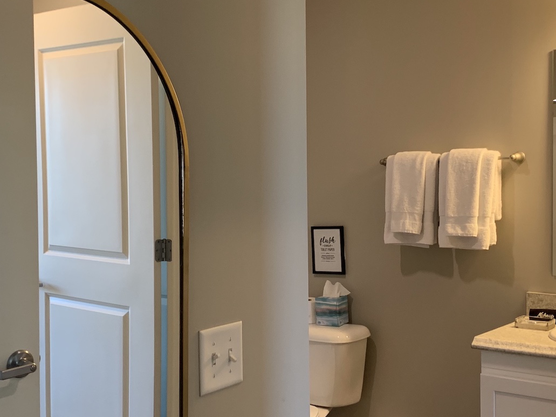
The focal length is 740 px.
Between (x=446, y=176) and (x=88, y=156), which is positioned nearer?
(x=88, y=156)

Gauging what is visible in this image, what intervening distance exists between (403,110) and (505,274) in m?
0.86

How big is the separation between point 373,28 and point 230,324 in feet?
8.08

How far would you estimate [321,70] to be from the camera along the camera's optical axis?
3633 millimetres

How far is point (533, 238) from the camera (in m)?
3.02

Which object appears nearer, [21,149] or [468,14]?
[21,149]

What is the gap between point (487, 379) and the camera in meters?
2.64

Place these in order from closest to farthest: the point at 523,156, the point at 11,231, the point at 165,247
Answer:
the point at 11,231, the point at 165,247, the point at 523,156

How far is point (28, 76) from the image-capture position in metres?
0.93

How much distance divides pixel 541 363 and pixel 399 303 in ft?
3.14

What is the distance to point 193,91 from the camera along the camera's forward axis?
119 cm

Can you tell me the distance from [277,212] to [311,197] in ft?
7.85

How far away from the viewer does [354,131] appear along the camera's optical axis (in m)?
3.54

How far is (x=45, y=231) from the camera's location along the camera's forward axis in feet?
3.15

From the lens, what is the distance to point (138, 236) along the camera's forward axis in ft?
3.62

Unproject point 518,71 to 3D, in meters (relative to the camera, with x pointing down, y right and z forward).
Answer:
(-0.56, 0.99, 3.03)

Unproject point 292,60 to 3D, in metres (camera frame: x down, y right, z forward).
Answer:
(-0.28, 0.03, 1.41)

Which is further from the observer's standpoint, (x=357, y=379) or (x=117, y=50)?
(x=357, y=379)

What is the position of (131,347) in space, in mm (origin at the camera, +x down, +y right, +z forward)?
(207, -219, 1101)

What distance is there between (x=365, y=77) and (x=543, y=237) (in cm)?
111

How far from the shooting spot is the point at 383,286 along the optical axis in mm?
3464

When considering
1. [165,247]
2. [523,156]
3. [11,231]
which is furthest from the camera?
[523,156]

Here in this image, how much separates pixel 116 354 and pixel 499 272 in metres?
2.35
